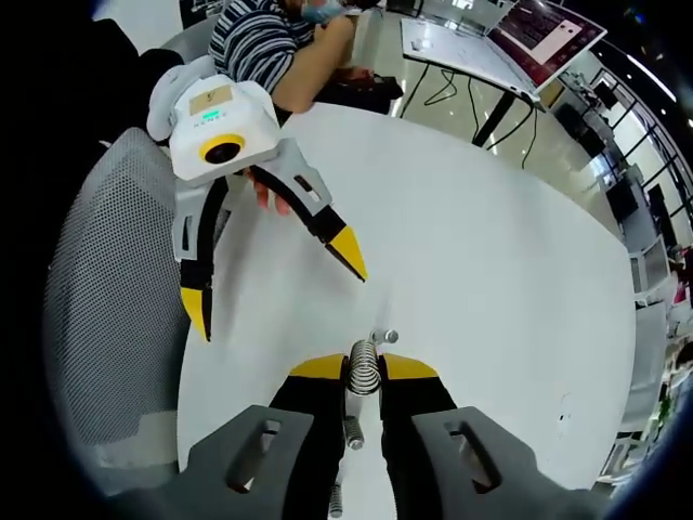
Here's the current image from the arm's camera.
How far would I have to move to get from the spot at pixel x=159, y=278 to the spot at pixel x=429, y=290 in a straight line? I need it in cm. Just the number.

31.8

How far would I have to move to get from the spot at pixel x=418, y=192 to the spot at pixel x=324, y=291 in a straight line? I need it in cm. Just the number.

18.7

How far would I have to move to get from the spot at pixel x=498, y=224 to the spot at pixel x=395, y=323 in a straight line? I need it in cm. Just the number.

22.7

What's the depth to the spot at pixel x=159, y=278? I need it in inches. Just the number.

7.6

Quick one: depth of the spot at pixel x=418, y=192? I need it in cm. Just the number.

30.4

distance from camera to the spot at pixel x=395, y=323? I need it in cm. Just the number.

23.7

